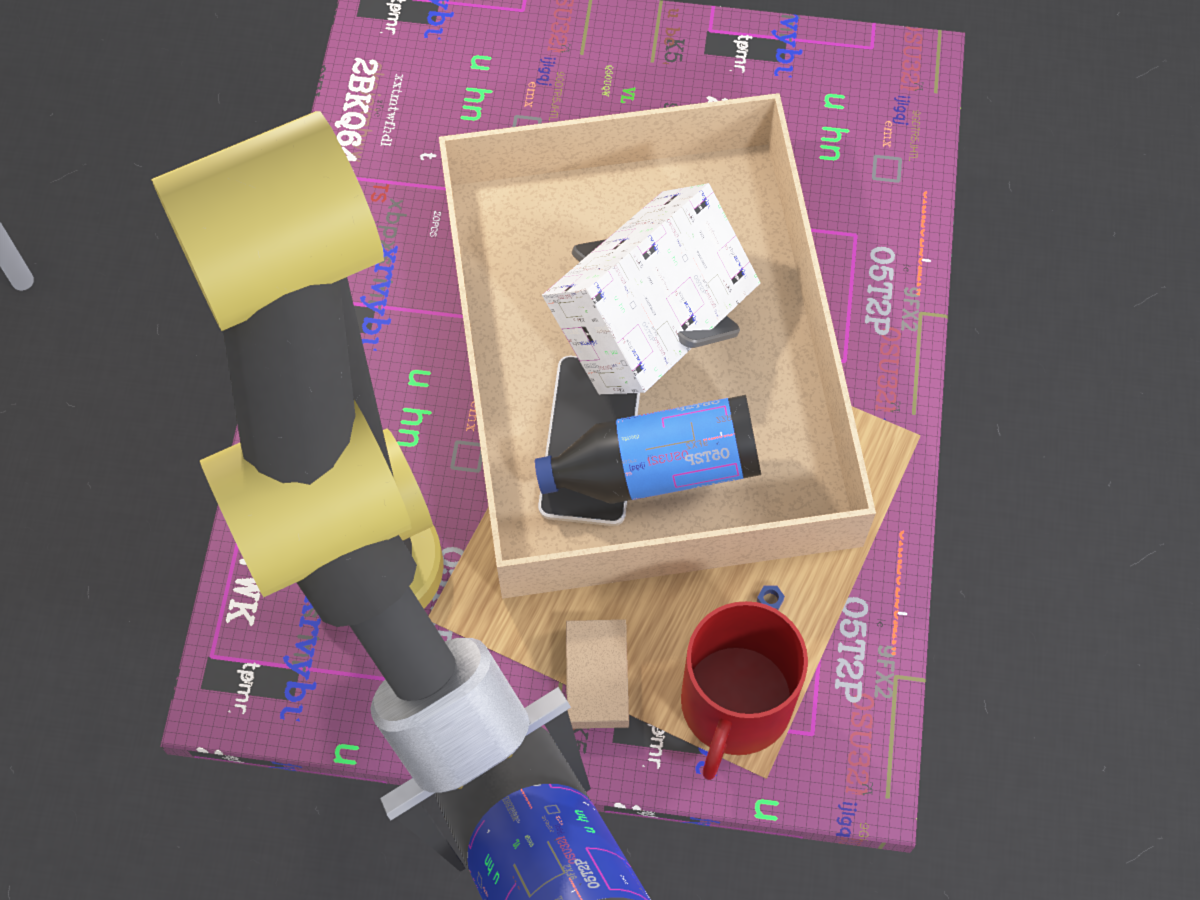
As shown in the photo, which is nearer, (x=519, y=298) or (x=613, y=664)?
(x=613, y=664)

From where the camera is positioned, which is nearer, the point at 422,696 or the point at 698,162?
the point at 422,696

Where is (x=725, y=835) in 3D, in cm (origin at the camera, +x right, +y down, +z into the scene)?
(14.1, 43.2, 197.3)

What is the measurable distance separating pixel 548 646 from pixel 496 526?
113 mm

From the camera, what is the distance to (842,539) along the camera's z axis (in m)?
1.43

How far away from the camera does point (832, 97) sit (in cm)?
163.0

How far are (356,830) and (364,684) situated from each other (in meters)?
0.62

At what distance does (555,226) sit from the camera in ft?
5.15

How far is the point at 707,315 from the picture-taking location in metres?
1.46

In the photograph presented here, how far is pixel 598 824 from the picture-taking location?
1069mm

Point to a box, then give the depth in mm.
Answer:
(597, 673), 1386 mm

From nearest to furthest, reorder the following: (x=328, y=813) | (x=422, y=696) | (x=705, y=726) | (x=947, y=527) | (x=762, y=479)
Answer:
(x=422, y=696)
(x=705, y=726)
(x=762, y=479)
(x=328, y=813)
(x=947, y=527)

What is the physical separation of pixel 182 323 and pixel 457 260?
86.5 centimetres

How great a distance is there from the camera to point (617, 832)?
1.97 m

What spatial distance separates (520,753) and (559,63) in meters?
0.77

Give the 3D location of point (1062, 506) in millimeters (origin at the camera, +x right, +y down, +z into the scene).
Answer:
(560, 68, 2131)

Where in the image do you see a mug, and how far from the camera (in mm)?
[742,678], 1401 mm

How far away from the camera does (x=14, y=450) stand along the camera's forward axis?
216.5 cm

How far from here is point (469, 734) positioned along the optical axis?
102.0cm
